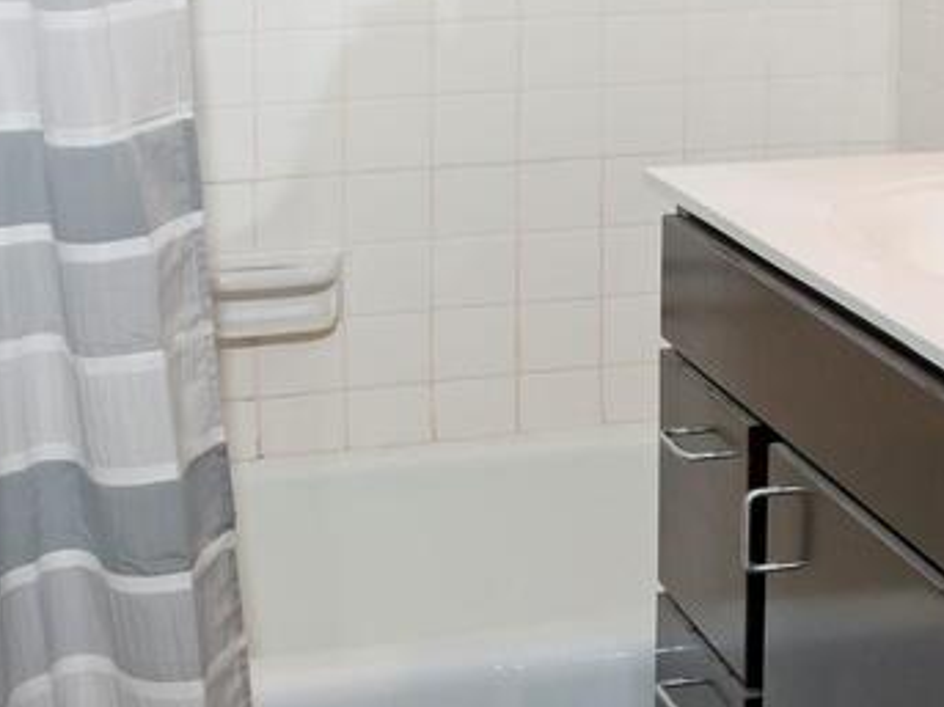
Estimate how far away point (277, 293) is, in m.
2.922
